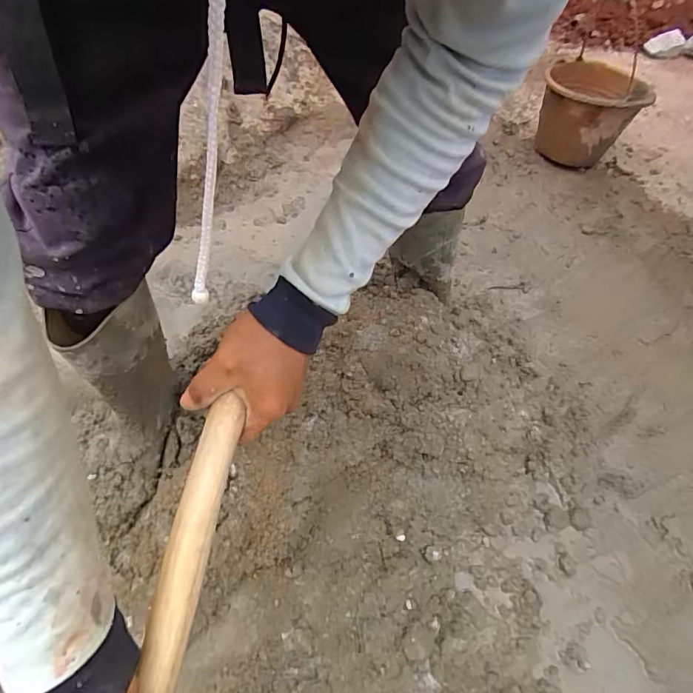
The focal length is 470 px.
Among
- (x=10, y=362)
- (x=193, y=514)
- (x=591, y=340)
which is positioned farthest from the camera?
(x=591, y=340)

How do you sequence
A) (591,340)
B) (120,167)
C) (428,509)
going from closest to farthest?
(120,167), (428,509), (591,340)

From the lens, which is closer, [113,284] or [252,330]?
[252,330]

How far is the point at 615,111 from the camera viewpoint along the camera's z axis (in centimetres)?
112.9

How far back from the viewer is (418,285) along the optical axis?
852mm

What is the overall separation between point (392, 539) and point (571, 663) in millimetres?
309

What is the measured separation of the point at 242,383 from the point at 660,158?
148.2 centimetres

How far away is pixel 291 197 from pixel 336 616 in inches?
37.65

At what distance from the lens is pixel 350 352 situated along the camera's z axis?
0.766 m

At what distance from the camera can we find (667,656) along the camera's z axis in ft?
2.238

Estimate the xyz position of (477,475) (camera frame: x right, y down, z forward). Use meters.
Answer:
(0.194, 0.192, 0.699)

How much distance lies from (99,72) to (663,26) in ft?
6.501

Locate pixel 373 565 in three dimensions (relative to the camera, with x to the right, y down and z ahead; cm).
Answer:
(3.9, 31.2, 67.3)

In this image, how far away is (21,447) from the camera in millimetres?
242

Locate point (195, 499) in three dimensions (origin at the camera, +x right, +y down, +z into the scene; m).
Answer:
(-0.115, 0.116, 0.358)

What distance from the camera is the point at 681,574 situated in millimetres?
744

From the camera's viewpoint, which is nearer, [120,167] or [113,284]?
[120,167]

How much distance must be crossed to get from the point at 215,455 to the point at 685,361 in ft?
3.351

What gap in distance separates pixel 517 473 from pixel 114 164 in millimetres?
726

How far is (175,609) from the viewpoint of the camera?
1.107 ft

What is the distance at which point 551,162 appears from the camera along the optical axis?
1.279 metres

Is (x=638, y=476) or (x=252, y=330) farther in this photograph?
(x=638, y=476)

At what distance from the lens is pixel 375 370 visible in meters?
0.744
